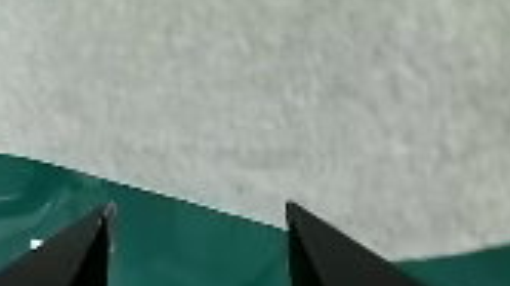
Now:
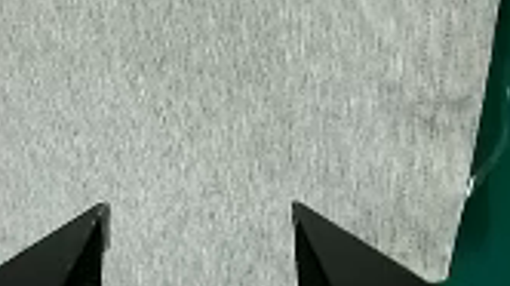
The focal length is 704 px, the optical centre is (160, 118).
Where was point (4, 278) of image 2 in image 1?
on the gripper
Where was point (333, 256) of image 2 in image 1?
on the gripper
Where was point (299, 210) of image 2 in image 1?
on the gripper
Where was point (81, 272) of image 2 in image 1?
on the gripper
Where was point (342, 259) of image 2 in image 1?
on the gripper
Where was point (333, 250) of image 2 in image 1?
on the gripper
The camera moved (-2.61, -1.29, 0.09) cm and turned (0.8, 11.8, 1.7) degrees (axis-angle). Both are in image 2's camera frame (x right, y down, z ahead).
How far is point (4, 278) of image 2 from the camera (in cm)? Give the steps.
Same point in image 1: it moves with the camera, so can't triangulate
Depth by eye ≈ 12.5 cm
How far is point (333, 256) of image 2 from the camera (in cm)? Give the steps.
Same point in image 1: it moves with the camera, so can't triangulate
Depth by eye ≈ 13.3 cm
